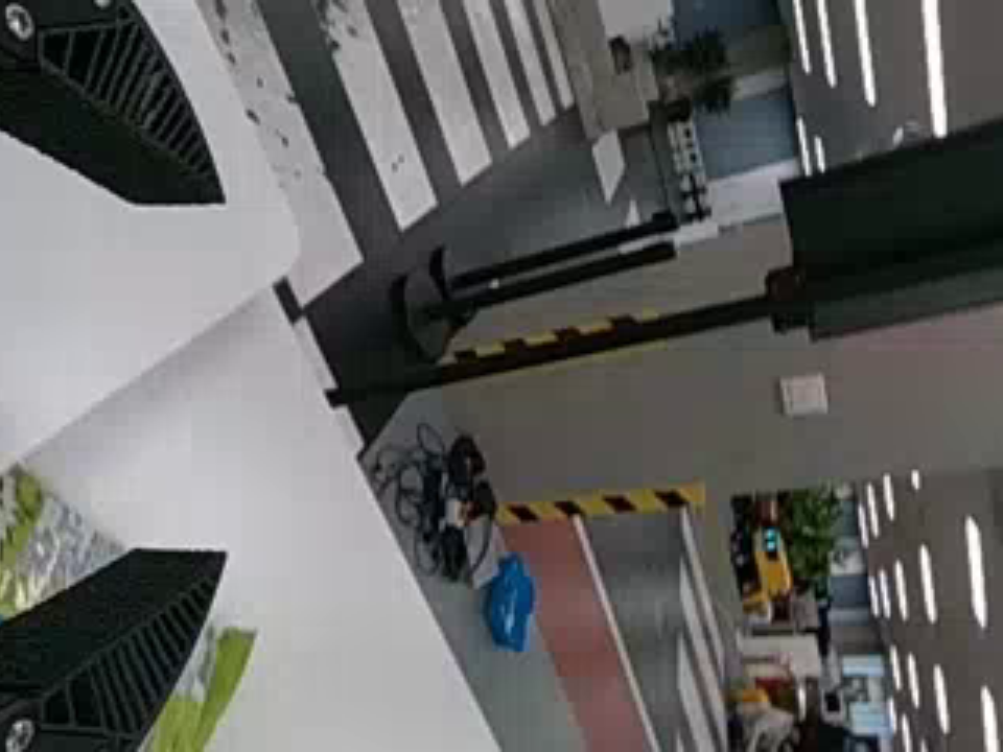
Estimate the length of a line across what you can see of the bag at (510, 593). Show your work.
Actual size ≈ 33.2 cm
Endpoints: (510, 556), (510, 650)
Size in the image = 650 − 556 = 94 px
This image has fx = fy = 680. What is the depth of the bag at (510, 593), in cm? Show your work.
Distance from the camera = focal length × actual size ÷ size in the image = 680 × 33.2 ÷ 94 = 240.2 cm
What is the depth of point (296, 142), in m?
1.933
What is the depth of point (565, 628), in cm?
325.3
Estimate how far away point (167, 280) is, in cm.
42.7
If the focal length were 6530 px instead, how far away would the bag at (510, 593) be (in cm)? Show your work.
Distance from the camera = focal length × actual size ÷ size in the image = 6530 × 33.2 ÷ 94 = 2306.3 cm
